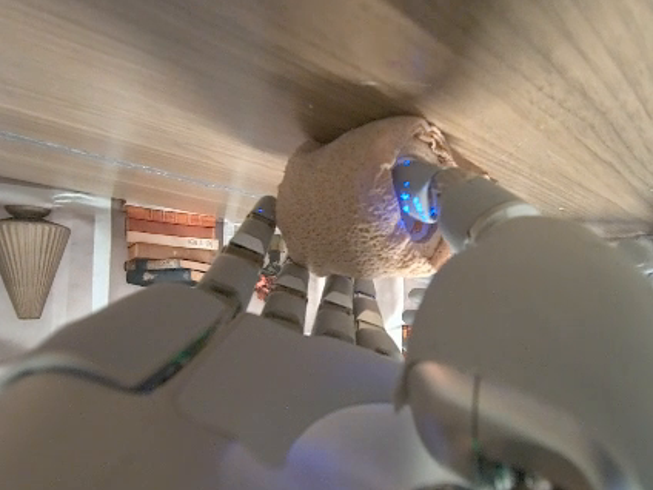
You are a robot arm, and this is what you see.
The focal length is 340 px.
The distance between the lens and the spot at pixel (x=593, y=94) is 9.9 centimetres.
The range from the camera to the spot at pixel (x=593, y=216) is 24.0 centimetres.
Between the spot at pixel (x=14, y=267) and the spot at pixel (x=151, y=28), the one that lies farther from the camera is the spot at pixel (x=14, y=267).
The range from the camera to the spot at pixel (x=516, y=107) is 11.3 centimetres.
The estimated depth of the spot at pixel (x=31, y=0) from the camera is 10.9 centimetres.
